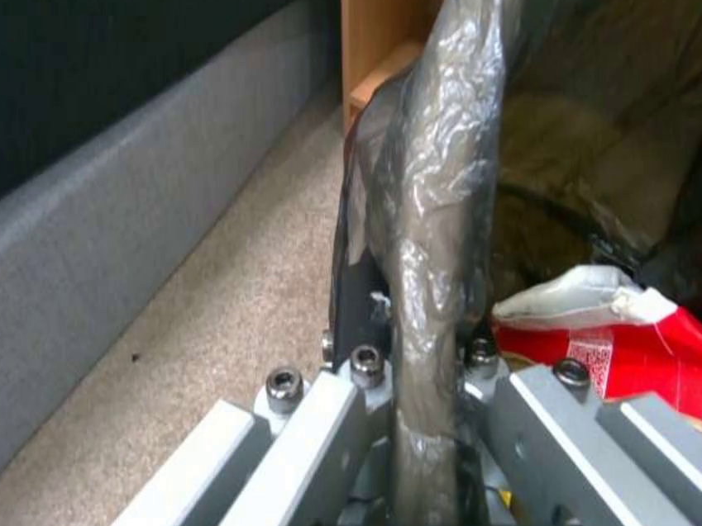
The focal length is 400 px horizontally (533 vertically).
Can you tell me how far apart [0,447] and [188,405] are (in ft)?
0.589

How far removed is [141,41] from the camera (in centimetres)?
39.5

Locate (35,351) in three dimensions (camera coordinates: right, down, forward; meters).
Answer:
(-0.316, 0.067, 0.396)

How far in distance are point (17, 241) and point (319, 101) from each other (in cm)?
53.9

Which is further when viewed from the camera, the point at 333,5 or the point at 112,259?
the point at 333,5

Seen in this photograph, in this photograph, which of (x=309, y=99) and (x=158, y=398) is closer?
(x=158, y=398)

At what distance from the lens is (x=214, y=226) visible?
23.72 inches

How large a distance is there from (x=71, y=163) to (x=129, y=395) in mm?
205

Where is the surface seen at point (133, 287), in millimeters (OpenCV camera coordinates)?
(-266, 23, 488)

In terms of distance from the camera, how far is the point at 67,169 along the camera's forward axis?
375 mm

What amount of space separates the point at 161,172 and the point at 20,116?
151 mm

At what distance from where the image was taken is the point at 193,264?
56.4 cm

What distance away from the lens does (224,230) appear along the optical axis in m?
0.599

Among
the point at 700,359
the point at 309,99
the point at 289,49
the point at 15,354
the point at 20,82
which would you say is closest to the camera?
the point at 700,359

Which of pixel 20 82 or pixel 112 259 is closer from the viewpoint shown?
pixel 20 82

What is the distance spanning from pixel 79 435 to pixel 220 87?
34.7 centimetres

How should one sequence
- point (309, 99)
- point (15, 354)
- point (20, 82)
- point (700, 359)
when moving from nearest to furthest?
1. point (700, 359)
2. point (20, 82)
3. point (15, 354)
4. point (309, 99)

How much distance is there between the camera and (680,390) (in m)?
0.206

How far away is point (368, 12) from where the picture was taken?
2.120 ft

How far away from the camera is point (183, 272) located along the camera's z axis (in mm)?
556

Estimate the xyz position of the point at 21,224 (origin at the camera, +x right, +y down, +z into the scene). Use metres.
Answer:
(-0.290, -0.026, 0.347)

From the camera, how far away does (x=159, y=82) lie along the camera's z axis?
0.431 metres

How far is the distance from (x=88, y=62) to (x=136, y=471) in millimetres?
307
